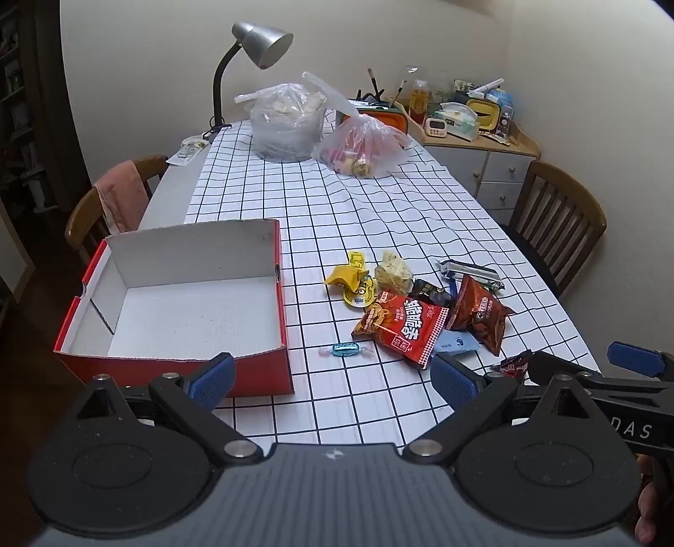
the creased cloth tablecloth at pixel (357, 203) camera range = 65.3 cm
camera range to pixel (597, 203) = 76.8 cm
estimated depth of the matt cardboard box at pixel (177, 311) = 43.2 cm
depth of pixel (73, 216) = 57.5 cm
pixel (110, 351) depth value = 36.8 cm
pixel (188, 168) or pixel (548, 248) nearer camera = pixel (188, 168)
